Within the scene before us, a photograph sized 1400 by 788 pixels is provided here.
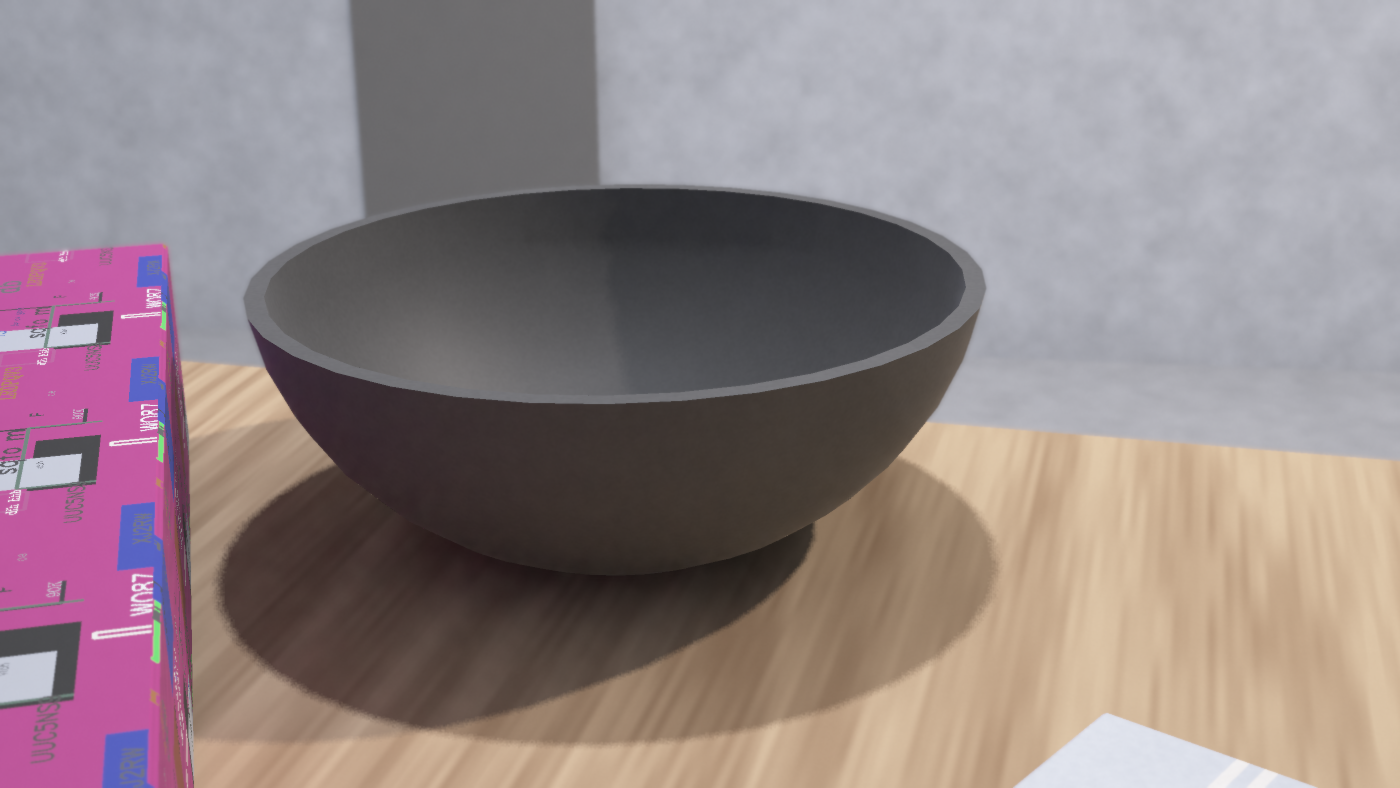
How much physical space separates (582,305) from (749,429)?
0.098 metres

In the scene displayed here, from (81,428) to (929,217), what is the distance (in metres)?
2.428

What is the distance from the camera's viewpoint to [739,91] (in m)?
2.592

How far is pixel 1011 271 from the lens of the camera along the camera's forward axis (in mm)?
2628

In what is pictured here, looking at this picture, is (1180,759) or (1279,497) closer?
(1180,759)

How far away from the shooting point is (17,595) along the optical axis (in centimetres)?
19.2

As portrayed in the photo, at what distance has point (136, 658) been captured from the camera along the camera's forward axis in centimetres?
17.9

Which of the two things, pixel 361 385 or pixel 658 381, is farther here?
pixel 658 381

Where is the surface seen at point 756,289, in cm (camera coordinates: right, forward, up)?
(1.0, 32.7, 1.8)

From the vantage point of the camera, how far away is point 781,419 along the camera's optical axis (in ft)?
0.787

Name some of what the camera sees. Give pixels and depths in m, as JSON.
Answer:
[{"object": "bowl", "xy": [616, 330], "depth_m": 0.331}]

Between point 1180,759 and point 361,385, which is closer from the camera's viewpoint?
point 1180,759

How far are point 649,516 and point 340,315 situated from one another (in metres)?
0.082

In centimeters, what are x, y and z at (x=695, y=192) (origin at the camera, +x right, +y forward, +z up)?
(-0.1, 33.1, 3.5)

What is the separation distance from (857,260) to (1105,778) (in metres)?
0.165

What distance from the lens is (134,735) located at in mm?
166

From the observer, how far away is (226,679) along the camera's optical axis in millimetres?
247

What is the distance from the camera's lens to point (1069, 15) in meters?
2.496
